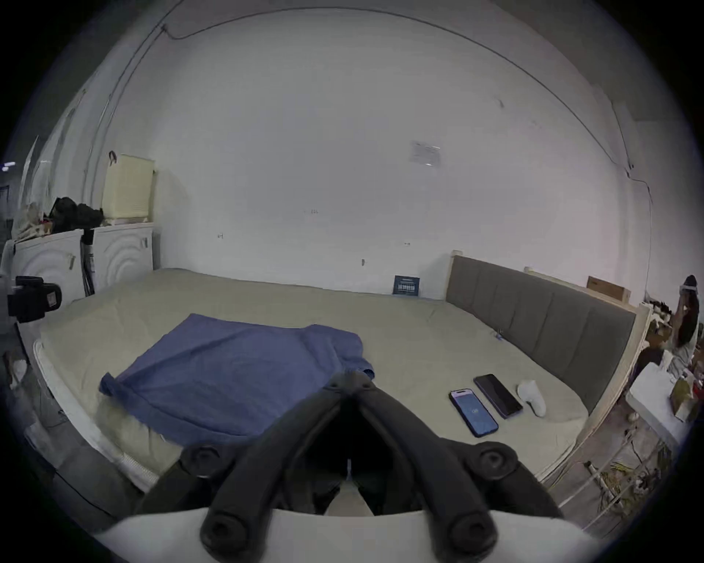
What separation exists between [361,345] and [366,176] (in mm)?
1026

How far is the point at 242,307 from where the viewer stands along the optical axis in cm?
78.7

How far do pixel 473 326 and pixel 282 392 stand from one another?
0.797m

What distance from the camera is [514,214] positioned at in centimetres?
128.9

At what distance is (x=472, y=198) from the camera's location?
1.255m

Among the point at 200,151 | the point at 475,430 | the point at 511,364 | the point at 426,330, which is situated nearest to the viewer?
the point at 475,430

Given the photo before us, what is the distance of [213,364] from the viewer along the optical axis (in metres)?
0.417

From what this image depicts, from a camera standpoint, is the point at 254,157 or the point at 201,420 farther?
the point at 254,157

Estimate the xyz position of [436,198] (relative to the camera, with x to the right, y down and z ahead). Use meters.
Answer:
(0.561, -0.558, 1.244)

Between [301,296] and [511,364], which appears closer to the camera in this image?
[511,364]

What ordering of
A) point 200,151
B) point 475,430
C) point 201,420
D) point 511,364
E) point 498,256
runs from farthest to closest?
point 498,256
point 200,151
point 511,364
point 475,430
point 201,420

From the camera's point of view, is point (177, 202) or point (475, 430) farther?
point (177, 202)

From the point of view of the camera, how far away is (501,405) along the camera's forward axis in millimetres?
377

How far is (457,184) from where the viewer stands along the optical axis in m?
1.230

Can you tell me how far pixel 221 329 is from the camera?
572mm

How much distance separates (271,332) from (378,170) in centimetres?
111.1

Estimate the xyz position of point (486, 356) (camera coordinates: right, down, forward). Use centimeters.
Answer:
(45.8, 25.4, 58.6)

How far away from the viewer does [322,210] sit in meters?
1.217

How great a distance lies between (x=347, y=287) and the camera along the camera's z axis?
1.335 m

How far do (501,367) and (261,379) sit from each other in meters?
0.692

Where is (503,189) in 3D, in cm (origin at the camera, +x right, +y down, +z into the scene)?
(118.6, -72.1, 124.3)

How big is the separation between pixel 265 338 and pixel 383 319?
1.615ft

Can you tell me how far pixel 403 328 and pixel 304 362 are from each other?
439 mm
